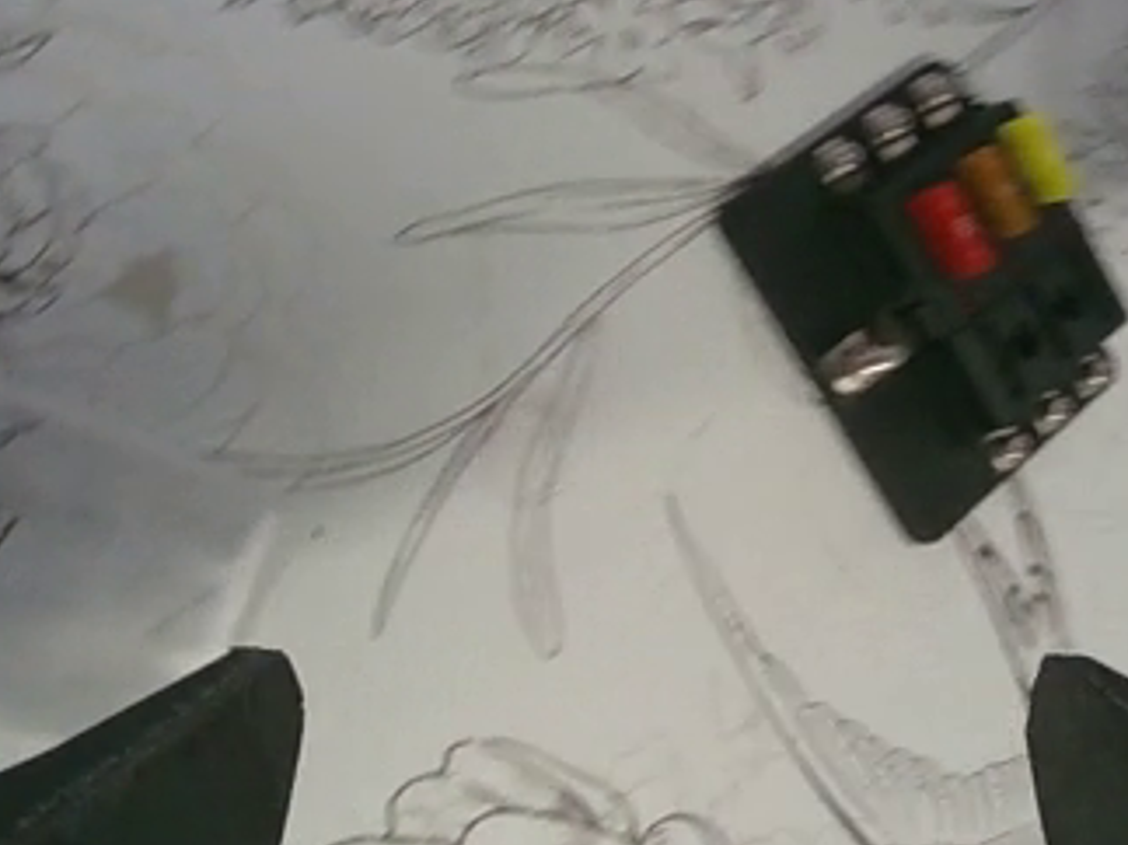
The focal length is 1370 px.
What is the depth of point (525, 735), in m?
0.26
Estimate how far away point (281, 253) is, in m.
0.24
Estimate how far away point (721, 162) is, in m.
0.28
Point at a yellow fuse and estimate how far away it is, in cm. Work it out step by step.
Location: (1028, 141)
Edges: (1013, 119), (1069, 199)
Size in pixels = √((1069 − 1013)² + (199 − 119)²) = 98 px
Actual size ≈ 2.0 cm
Depth = focal length × actual size ÷ size in pixels = 1370 × 2.0 ÷ 98 = 28.0 cm
